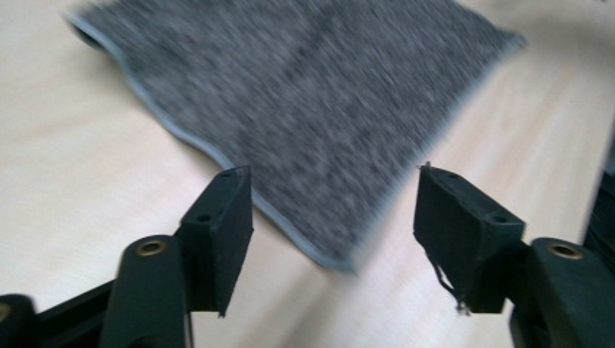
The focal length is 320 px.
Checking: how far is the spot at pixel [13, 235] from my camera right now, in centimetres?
13.3cm
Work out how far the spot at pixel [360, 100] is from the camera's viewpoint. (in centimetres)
20.7cm
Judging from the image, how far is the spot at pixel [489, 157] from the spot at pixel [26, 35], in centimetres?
30.1cm
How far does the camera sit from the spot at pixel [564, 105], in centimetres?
24.1cm
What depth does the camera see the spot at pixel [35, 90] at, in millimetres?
174mm
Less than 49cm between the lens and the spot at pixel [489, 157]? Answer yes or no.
yes
